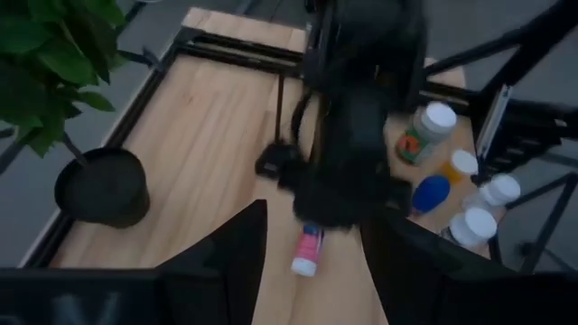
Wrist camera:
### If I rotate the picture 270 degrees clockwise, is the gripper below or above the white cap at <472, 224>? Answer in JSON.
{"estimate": "below"}

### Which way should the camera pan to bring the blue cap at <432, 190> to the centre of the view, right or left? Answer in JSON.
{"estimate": "right"}

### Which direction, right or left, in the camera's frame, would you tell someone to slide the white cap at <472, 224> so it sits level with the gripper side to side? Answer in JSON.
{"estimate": "left"}

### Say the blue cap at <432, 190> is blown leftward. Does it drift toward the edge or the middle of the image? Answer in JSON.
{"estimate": "the middle"}

